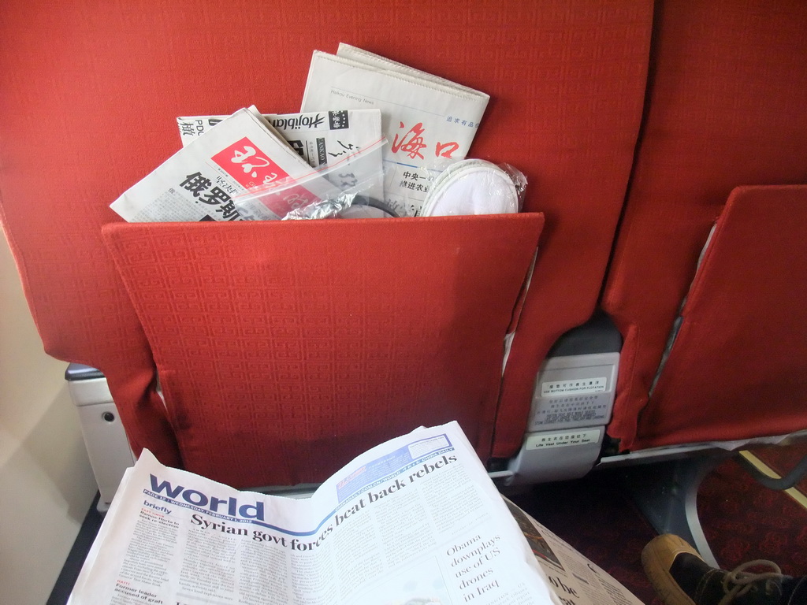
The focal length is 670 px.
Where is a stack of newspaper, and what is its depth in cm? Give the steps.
Location: (317, 147)
Edge pixels: (113, 202), (485, 105)
Size in the image = √((485 − 113)² + (202 − 105)²) = 384 px
Physical size ≈ 30.8 cm
Distance = focal length × physical size ÷ size in the image = 670 × 30.8 ÷ 384 = 53.7 cm
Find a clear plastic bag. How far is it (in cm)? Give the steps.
Location: (320, 191)
Edge pixels: (239, 213), (382, 171)
Size in the image = √((382 − 239)² + (213 − 171)²) = 149 px
Physical size ≈ 12.6 cm
Distance = focal length × physical size ÷ size in the image = 670 × 12.6 ÷ 149 = 56.7 cm
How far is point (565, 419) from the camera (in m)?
0.741
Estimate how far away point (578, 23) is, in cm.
52.4
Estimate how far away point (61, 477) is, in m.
0.823
